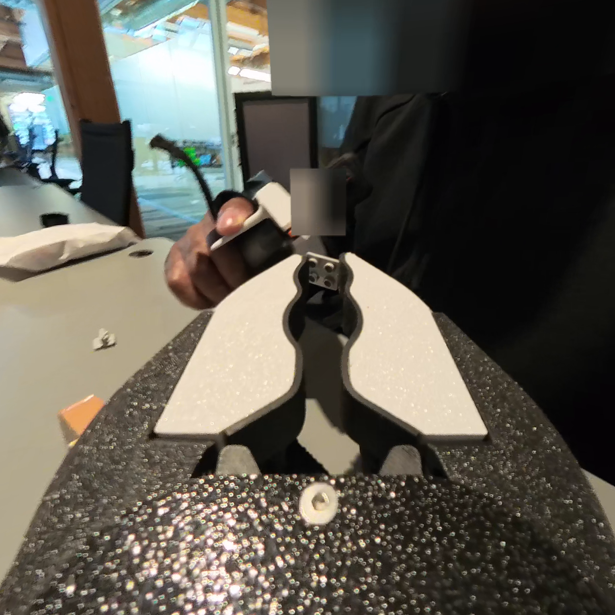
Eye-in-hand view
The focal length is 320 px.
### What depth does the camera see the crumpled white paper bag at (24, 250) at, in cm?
Its depth is about 43.3 centimeters.

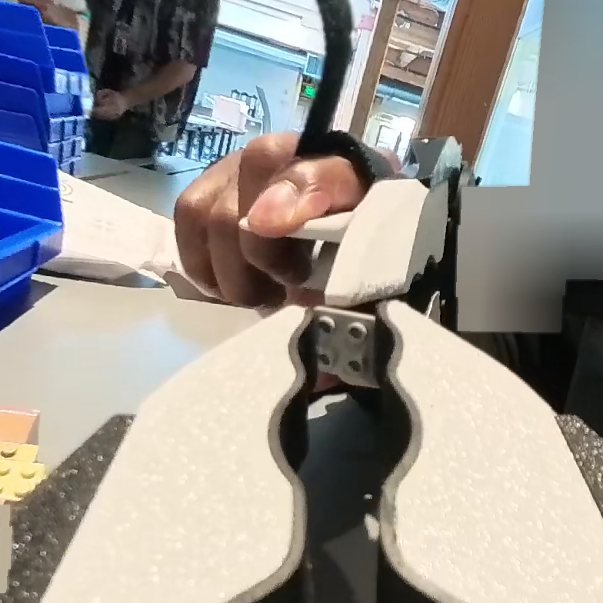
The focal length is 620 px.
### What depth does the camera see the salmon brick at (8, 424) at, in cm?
Its depth is about 23.3 centimeters.

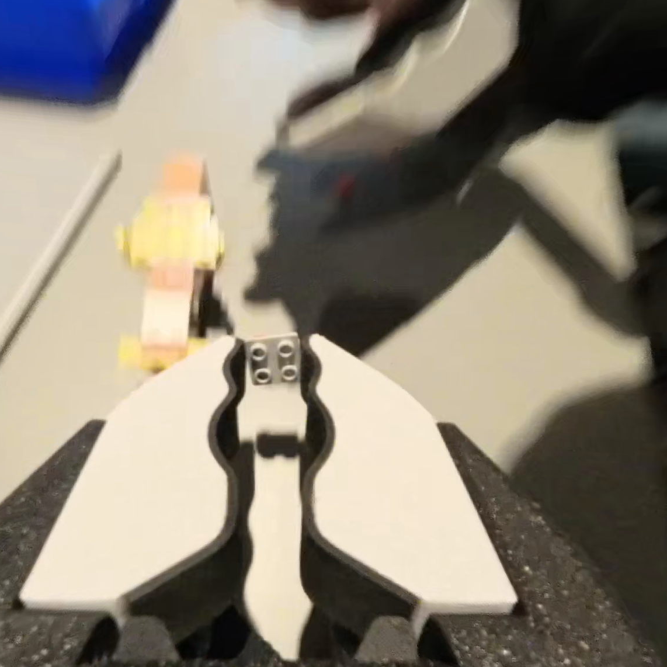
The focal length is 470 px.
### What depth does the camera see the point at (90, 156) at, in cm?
Its depth is about 25.1 centimeters.

